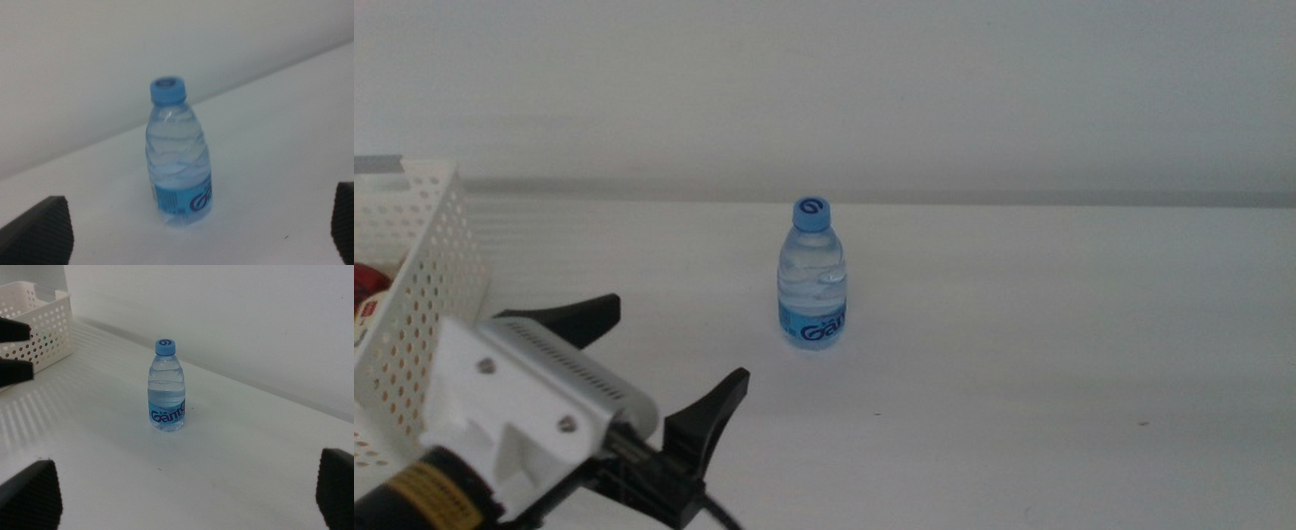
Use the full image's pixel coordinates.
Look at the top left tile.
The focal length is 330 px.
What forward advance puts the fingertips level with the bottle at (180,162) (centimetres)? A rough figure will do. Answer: 19
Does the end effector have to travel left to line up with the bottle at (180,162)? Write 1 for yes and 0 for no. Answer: 1
